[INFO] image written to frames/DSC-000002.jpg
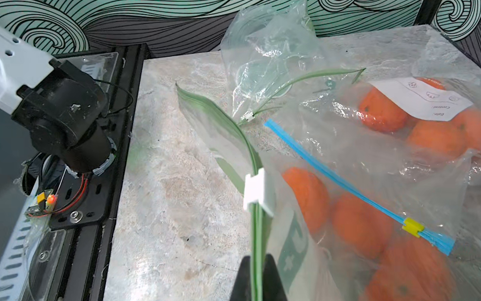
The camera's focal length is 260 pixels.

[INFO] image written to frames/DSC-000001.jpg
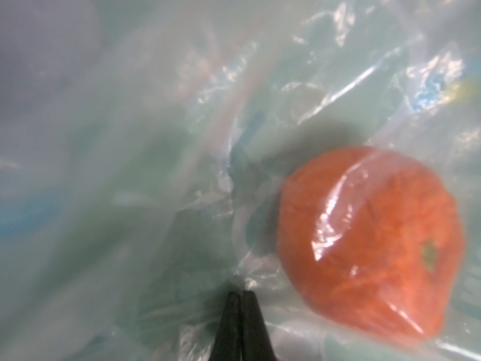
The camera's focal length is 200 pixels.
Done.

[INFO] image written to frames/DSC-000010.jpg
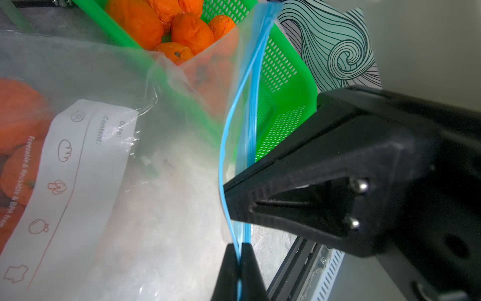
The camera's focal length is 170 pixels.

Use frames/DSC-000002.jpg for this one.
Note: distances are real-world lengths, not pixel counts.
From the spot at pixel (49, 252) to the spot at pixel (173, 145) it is 19.7 centimeters.
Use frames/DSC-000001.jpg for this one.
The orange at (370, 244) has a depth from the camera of 5.6 centimeters.
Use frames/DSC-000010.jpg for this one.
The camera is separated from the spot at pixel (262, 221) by 8.9 centimeters.
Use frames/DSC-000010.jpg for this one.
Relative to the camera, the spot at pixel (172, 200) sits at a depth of 25.2 centimeters.
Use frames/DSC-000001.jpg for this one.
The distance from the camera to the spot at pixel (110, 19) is 7.2 centimeters.
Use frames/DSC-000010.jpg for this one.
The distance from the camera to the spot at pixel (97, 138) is 13.9 centimeters.
